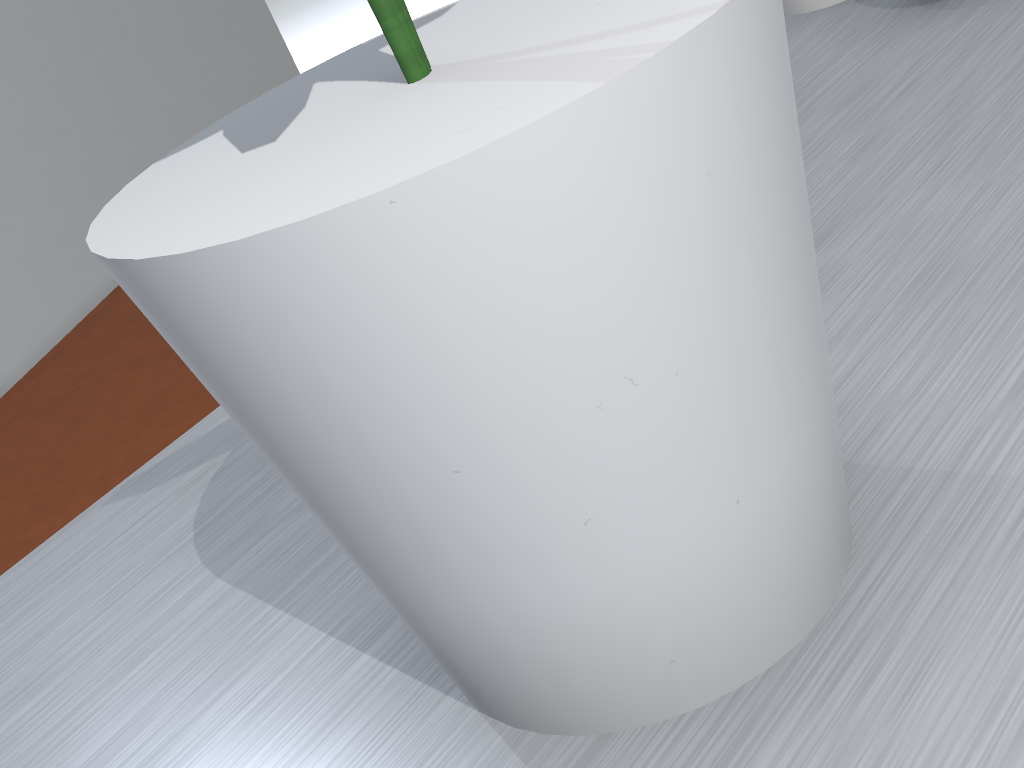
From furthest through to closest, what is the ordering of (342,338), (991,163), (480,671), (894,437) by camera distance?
(991,163) > (894,437) > (480,671) > (342,338)

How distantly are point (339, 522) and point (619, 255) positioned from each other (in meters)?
0.077

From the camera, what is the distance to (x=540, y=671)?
0.241m

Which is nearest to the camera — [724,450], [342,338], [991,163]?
[342,338]

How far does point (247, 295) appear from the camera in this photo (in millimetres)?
195

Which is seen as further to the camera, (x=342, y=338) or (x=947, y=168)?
(x=947, y=168)

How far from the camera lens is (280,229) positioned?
0.604 feet

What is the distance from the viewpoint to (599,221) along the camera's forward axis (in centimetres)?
19.0

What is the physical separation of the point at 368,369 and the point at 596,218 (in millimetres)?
42

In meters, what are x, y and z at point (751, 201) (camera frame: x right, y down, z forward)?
(0.038, -0.029, 0.208)

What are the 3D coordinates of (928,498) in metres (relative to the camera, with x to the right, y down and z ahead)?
(0.088, 0.024, 0.273)

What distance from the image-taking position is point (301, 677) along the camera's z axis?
30.8 centimetres

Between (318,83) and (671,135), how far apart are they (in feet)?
0.360

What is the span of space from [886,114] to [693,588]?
0.978 feet

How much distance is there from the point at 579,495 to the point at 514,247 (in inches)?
1.87

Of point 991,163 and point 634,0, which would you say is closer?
point 634,0

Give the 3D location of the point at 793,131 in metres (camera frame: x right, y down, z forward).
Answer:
(0.048, -0.043, 0.223)

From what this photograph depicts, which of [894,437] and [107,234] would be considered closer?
[107,234]

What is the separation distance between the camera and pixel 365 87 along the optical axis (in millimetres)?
250

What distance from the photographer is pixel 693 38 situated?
0.189 m

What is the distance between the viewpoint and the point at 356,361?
0.650 feet

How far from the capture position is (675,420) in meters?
0.212
